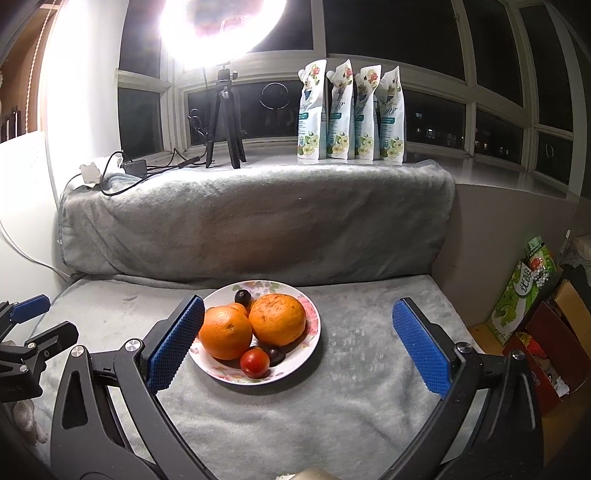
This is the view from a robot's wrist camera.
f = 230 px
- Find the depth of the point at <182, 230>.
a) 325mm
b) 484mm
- a
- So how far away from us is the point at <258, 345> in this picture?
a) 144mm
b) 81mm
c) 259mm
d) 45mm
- c
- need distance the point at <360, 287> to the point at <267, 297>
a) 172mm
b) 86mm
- a
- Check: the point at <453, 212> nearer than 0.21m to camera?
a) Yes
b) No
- b
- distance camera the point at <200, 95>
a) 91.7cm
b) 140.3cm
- a
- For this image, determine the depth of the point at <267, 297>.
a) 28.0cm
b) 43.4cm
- a
